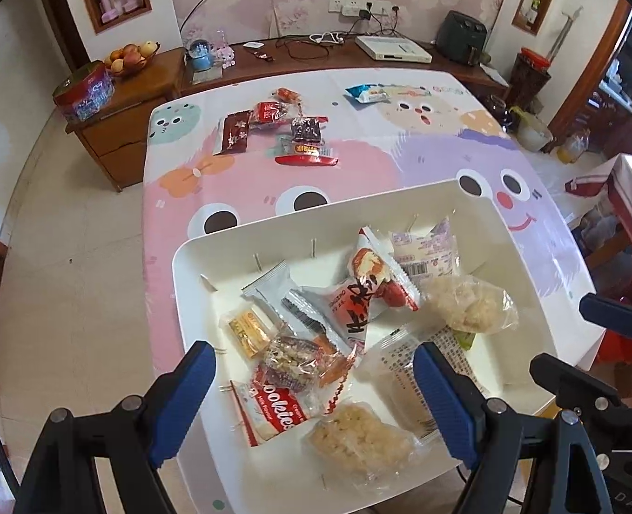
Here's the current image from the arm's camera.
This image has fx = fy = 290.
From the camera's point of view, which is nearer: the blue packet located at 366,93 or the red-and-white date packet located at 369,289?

Looks like the red-and-white date packet.

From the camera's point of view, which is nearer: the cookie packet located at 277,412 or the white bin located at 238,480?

Looks like the white bin.

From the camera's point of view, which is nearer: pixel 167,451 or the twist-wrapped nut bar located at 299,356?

Looks like pixel 167,451.

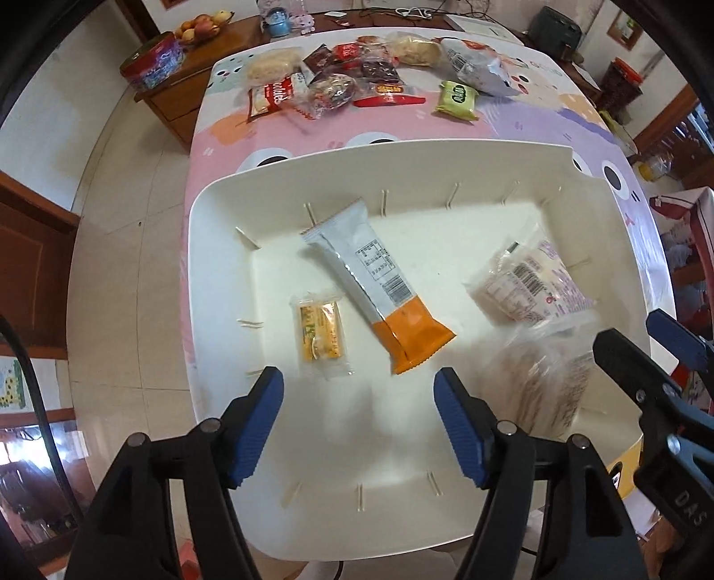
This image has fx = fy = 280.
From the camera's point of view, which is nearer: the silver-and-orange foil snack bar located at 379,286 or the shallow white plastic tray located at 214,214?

Looks like the shallow white plastic tray.

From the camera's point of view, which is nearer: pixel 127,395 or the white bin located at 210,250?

Looks like the white bin located at 210,250.

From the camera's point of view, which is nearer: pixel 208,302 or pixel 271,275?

Looks like pixel 208,302.

